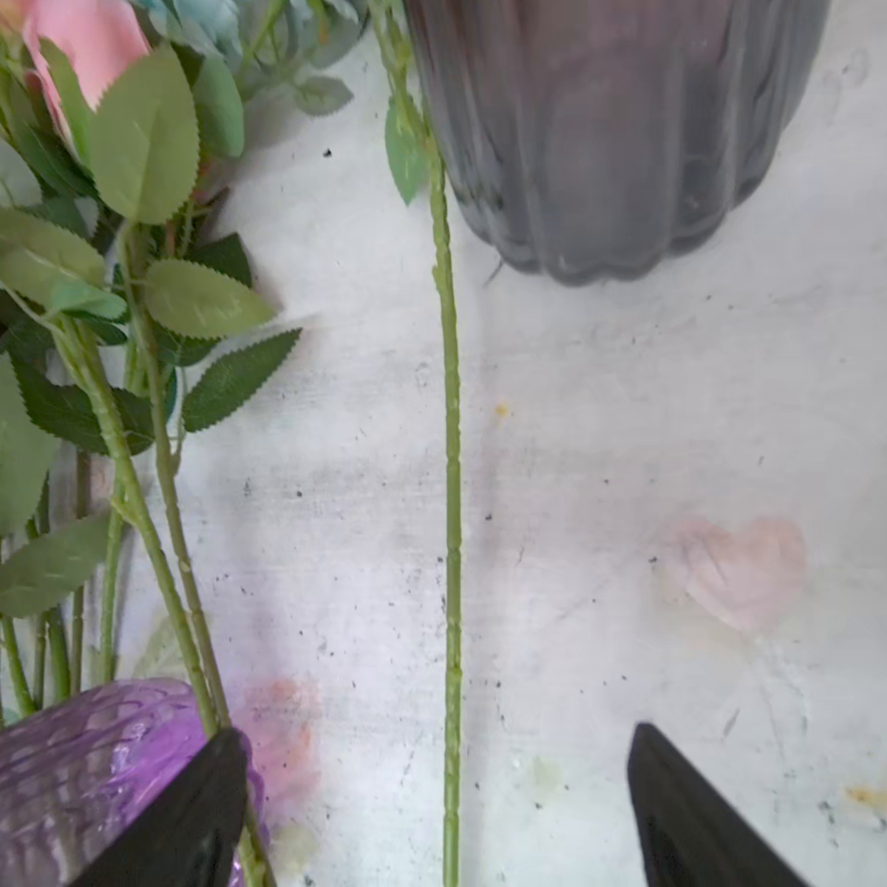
How far away along the pointing direction is the single green stem at pixel [452, 500] from the gripper fingertips? Answer in centimeters. Return JSON.
Answer: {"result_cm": 9.0}
How far must the arm move sideways so the gripper is aligned with the single green stem at pixel [452, 500]? Answer in centimeters. Return JSON. Count left as positive.
Answer: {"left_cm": -0.5}
